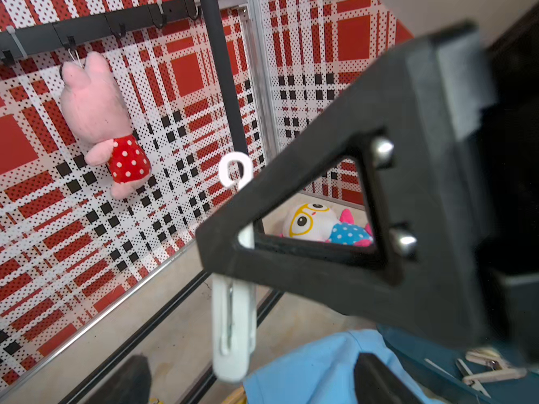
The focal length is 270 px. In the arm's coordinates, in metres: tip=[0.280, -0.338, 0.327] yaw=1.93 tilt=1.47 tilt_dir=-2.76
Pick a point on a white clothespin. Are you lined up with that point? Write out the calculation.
White clothespin: at (234, 300)
Where the gripper would land, going straight down: (250, 368)
Gap right in the picture: about -0.002 m
Gap up in the picture: about 0.012 m
Picture right, in the arm's axes = (cos(yaw), sin(yaw)) = (cos(1.93), sin(1.93)) = (-0.352, 0.936)
Picture up, in the arm's axes = (-sin(yaw), cos(yaw)) = (-0.936, -0.352)
Move = gap right * picture right + gap up * picture up = -0.002 * (-0.352, 0.936) + 0.012 * (-0.936, -0.352) = (-0.011, -0.006) m
Target = tip + move = (0.280, -0.338) + (-0.011, -0.006) = (0.269, -0.344) m
Length of the move = sqrt((-0.011)^2 + (-0.006)^2) = 0.013 m
Lined up (within 0.02 m)? 0.013 < 0.02, so yes
